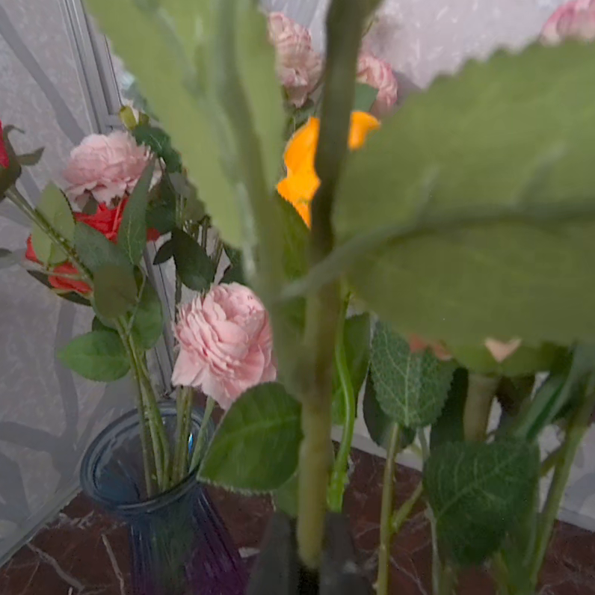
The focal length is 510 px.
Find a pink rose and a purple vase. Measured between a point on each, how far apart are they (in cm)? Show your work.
Pink rose: at (108, 161), depth ≈ 38.4 cm
Purple vase: at (187, 569), depth ≈ 39.5 cm
Gap in the image plane ≈ 30.3 cm
Depth gap = 39.5 − 38.4 = 1.1 cm
Straight-line distance = √(gap in the image plane² + depth gap²) = √(30.3² + 1.1²) = 30.3 cm
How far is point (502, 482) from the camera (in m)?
0.125
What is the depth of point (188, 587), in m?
0.398
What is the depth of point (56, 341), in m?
0.689
